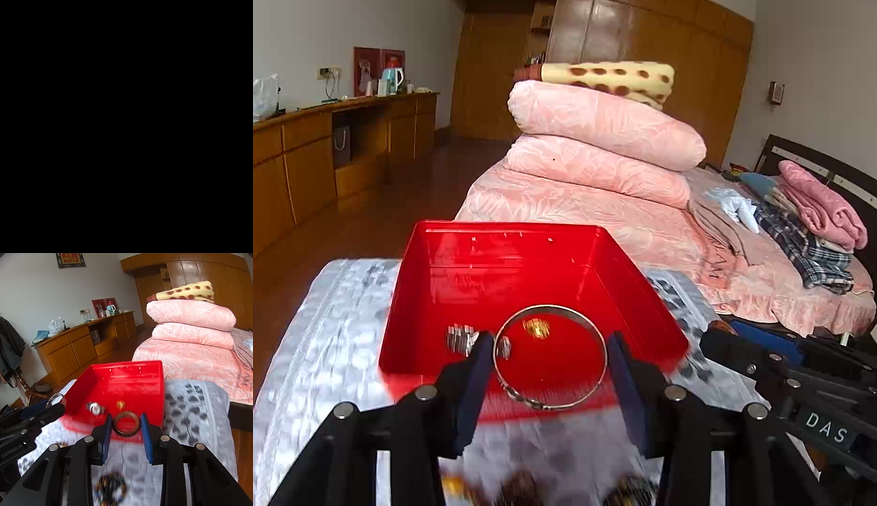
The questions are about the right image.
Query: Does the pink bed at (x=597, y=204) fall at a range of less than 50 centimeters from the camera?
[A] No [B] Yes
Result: [A]
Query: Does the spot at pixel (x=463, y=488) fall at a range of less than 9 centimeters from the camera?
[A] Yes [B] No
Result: [B]
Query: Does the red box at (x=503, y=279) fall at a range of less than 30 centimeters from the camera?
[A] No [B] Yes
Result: [A]
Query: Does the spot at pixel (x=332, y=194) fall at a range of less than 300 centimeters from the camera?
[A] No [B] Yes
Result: [B]
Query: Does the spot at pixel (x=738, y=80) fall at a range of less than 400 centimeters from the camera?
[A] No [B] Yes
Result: [B]
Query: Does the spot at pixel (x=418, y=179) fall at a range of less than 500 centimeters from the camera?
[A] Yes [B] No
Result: [A]
